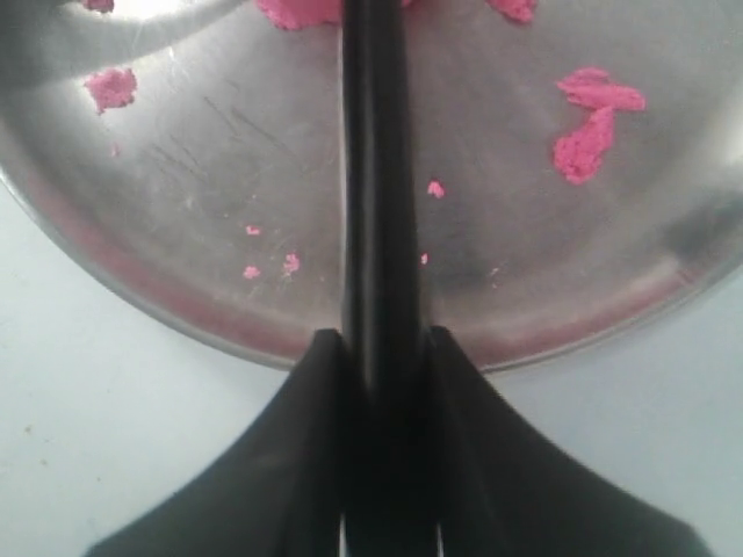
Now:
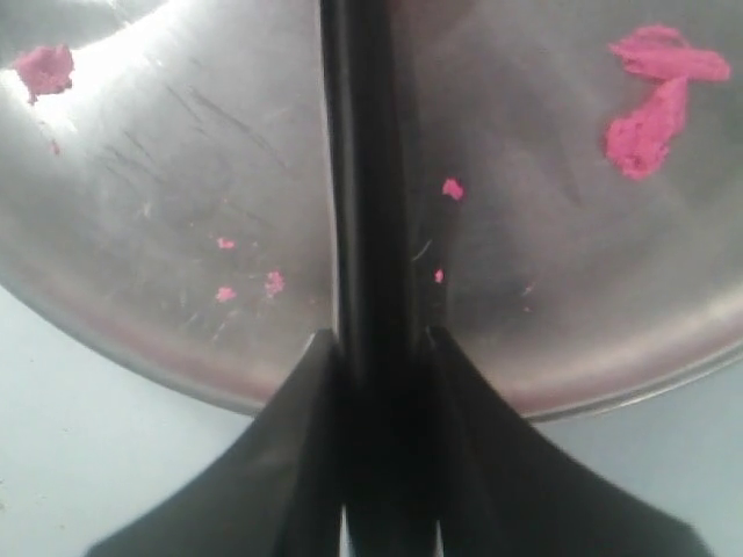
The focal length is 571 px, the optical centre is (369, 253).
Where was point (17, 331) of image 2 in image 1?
[76, 307]
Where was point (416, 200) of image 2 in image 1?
[415, 205]
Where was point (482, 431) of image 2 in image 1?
on the gripper
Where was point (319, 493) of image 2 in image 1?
on the gripper
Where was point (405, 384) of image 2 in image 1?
on the gripper
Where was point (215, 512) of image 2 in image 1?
on the gripper
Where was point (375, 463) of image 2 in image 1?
on the gripper
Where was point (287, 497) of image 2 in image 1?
on the gripper
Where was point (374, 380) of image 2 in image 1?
on the gripper
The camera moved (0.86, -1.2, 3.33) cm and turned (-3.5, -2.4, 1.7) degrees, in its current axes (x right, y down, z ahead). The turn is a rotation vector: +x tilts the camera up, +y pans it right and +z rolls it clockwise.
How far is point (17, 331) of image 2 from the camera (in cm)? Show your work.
In image 1: (76, 307)
Lens distortion: small
With the camera's turn undone = (76, 307) rotated by (3.5, 2.4, -1.7) degrees = (108, 279)
Disparity in x = 108 - 17 = 91 px
Pixels from centre = 108 - 369 = -261 px
Depth = (focal length * move right - pixels from centre * move ahead) / disparity = (571 * 0.86 - (-261) * 3.33) / 91 = (491.06 - (-869.13)) / 91 = 1360.19 / 91 = 14.9 cm
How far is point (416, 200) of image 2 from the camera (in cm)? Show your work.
In image 1: (415, 205)
Lens distortion: small
With the camera's turn undone = (415, 205) rotated by (3.5, 2.4, -1.7) degrees = (438, 168)
Disparity in y = 168 - 200 = -32 px
Pixels from centre = 168 - 253 = -85 px
Depth = (focal length * move down - pixels from centre * move ahead) / disparity = (571 * (-1.2) - (-85) * 3.33) / (-32) = (-685.2 - (-283.05)) / (-32) = -402.15 / (-32) = 12.6 cm
